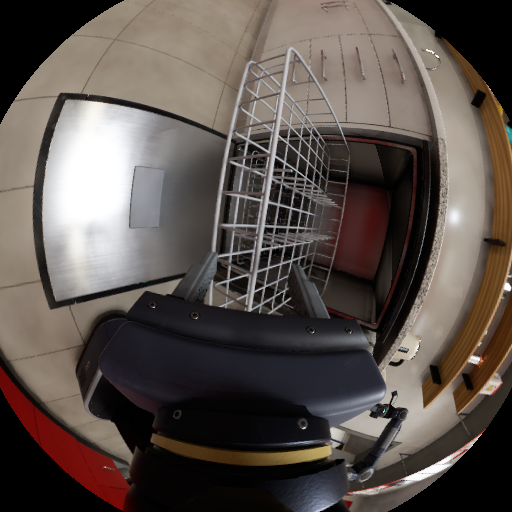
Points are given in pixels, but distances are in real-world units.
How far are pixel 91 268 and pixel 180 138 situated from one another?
0.475m

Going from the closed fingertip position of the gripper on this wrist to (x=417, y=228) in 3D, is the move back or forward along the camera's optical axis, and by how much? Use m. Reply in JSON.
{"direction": "forward", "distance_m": 0.145}

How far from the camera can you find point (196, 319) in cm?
6.5

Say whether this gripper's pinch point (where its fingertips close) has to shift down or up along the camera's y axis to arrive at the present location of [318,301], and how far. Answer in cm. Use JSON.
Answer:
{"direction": "down", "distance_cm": 2.0}

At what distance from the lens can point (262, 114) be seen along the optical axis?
55.9 centimetres

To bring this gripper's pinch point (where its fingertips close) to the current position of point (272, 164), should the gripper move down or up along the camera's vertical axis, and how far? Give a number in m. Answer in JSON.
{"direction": "up", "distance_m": 0.106}

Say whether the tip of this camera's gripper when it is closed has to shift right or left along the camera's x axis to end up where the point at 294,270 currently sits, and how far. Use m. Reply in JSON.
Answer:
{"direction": "right", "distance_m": 0.036}

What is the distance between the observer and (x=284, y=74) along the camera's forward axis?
128 millimetres

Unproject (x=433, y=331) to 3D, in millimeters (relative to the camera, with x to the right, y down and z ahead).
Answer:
(1127, 479, 606)

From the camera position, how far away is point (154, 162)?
15.70 inches

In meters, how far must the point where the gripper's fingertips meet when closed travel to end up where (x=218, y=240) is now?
0.580

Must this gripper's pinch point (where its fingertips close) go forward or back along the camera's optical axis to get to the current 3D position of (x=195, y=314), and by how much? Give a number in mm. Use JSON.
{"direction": "back", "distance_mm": 97}

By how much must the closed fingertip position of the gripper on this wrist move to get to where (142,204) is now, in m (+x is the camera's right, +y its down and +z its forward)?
(-0.320, -0.157, 0.242)

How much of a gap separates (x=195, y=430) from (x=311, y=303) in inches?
3.85

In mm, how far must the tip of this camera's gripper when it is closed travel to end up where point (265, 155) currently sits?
120

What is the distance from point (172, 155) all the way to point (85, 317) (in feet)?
2.265

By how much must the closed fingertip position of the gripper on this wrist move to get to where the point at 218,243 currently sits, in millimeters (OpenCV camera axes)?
(-156, -64, 558)

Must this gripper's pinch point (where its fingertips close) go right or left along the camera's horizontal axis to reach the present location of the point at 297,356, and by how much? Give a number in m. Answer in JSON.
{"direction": "right", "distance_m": 0.018}

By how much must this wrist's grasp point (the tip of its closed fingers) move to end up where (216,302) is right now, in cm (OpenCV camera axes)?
(-19.2, 21.8, 65.4)

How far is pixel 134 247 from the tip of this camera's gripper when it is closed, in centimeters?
44.8
